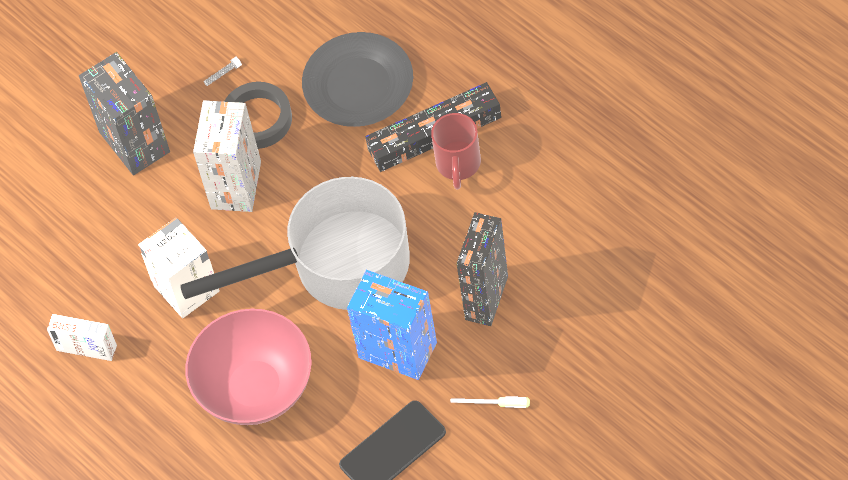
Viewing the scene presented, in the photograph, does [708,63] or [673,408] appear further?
[708,63]

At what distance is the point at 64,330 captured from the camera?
378.5 centimetres

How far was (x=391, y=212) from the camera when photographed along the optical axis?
386.8cm

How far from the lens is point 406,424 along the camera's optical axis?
3734 millimetres

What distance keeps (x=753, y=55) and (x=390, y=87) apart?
21.57 inches

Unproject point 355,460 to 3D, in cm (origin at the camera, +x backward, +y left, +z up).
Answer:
(-371.3, 9.6, -30.8)

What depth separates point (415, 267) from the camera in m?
3.87

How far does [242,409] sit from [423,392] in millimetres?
258

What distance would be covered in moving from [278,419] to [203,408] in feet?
0.38

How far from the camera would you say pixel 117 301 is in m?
3.88

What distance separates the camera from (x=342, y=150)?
3.97m

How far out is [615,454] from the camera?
3.69 meters

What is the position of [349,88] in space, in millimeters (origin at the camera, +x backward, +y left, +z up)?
(-4020, 113, 229)

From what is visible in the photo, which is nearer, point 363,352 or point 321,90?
point 363,352

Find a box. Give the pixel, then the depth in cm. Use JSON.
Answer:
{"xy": [392, 324], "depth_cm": 364.7}

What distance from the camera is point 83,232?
3.94 m

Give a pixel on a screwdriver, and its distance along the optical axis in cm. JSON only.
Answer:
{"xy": [500, 401], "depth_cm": 373.2}

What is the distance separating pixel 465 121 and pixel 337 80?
0.24 m
